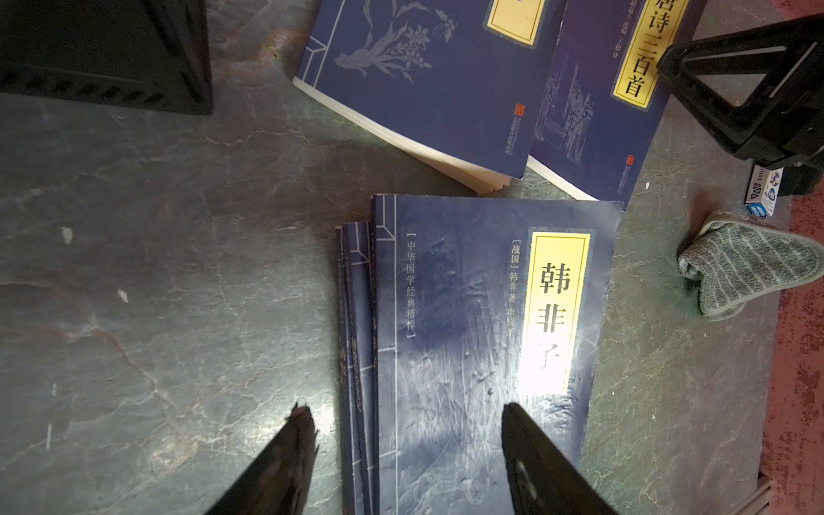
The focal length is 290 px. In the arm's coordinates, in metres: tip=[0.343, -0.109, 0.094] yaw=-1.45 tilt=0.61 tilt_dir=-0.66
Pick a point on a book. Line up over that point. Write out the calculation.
Book: at (468, 335)
Where the gripper would land: (364, 363)
Gap right in the picture ~ 0.054 m
Gap up in the picture ~ 0.008 m
Picture right, in the arm's axes = (cos(yaw), sin(yaw)) = (cos(-1.45), sin(-1.45)) = (0.121, -0.993)
Picture up, in the arm's axes = (-sin(yaw), cos(yaw)) = (0.993, 0.121)
Move = gap right * picture right + gap up * picture up = 0.054 * (0.121, -0.993) + 0.008 * (0.993, 0.121) = (0.014, -0.053) m
New position = tip + move = (0.343, -0.109) + (0.014, -0.053) = (0.357, -0.162) m
Length of the move = sqrt(0.014**2 + (-0.053)**2) = 0.055 m
Already lined up (within 0.02 m)? 0.055 >= 0.02, so no
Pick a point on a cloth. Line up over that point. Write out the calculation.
Cloth: at (749, 267)
Where the gripper would land: (364, 363)
Gap right in the picture ~ 0.436 m
Gap up in the picture ~ 0.026 m
Picture right, in the arm's axes = (cos(yaw), sin(yaw)) = (cos(-1.45), sin(-1.45)) = (0.121, -0.993)
Picture up, in the arm's axes = (-sin(yaw), cos(yaw)) = (0.993, 0.121)
Move = gap right * picture right + gap up * picture up = 0.436 * (0.121, -0.993) + 0.026 * (0.993, 0.121) = (0.079, -0.430) m
New position = tip + move = (0.343, -0.109) + (0.079, -0.430) = (0.422, -0.539) m
Length of the move = sqrt(0.079**2 + (-0.430)**2) = 0.437 m
Already lined up (within 0.02 m)? 0.437 >= 0.02, so no
